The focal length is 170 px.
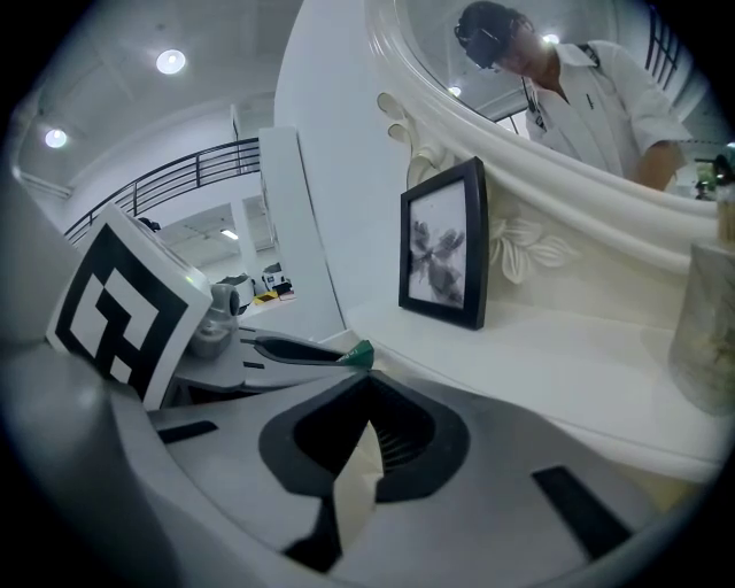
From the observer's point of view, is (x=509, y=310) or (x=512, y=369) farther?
(x=509, y=310)

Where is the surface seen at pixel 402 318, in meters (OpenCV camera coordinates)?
(0.041, 0.037, 0.206)

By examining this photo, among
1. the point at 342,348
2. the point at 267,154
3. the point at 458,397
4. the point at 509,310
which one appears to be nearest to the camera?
the point at 458,397

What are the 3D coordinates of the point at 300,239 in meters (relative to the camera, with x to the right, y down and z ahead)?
(-0.437, -0.312, 1.042)

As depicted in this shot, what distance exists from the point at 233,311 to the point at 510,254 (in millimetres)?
253

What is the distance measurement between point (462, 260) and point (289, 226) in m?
1.098

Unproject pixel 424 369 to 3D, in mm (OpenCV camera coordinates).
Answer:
(41, 60, 118)

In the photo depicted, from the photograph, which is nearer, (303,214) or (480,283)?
(480,283)

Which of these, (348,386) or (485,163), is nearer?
(348,386)

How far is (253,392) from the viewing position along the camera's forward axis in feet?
0.224

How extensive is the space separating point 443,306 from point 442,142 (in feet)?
0.608

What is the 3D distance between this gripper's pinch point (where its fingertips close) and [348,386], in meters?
0.023

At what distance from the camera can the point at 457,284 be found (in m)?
0.155

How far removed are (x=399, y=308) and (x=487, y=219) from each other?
6.10 inches

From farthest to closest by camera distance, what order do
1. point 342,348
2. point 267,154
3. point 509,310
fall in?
point 267,154 > point 342,348 > point 509,310

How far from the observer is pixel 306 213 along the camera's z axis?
1.036 metres

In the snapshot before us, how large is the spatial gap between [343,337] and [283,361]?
15.8 cm

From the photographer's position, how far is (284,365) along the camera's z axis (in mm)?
96

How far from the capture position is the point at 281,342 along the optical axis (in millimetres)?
135

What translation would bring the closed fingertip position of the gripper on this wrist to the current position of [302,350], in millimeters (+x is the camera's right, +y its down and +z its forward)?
(-51, 2, 35)

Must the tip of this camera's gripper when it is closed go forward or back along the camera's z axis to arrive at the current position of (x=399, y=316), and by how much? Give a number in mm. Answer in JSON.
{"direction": "forward", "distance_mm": 110}

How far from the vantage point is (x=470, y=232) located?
0.139m

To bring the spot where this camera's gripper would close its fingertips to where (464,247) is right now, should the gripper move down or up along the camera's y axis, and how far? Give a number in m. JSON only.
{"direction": "up", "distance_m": 0.091}

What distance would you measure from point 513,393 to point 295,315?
1159 mm

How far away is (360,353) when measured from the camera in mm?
141

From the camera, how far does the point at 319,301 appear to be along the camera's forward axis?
1.138m

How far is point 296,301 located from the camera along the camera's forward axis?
1073 mm
